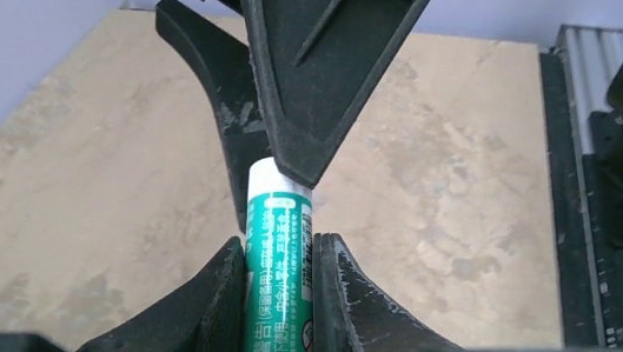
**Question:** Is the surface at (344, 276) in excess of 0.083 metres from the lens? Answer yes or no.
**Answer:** Yes

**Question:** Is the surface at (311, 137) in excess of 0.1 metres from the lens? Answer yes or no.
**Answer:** Yes

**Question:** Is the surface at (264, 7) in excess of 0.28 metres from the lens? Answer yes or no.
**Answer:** No

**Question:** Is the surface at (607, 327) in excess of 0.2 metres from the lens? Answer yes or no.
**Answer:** Yes

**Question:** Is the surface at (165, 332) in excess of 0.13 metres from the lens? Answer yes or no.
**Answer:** No

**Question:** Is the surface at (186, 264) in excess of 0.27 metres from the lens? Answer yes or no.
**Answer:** Yes

